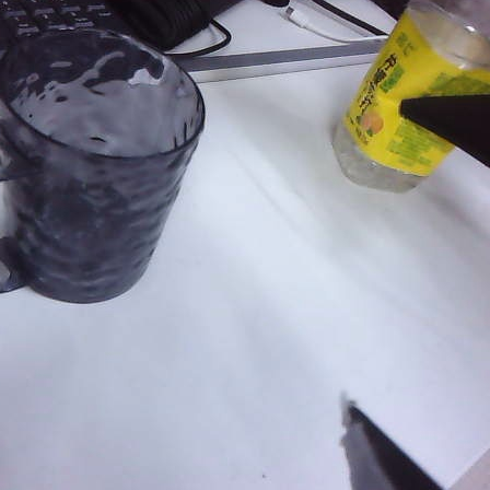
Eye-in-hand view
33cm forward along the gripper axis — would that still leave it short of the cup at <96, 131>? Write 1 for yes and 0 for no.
0
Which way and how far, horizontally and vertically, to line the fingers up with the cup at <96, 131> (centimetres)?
left: 3.7cm and up: 1.4cm
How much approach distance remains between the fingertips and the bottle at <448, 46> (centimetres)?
21.7cm
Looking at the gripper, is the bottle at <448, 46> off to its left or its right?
right
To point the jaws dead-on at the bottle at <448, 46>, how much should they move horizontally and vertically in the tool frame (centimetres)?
right: 13.9cm and up: 3.6cm
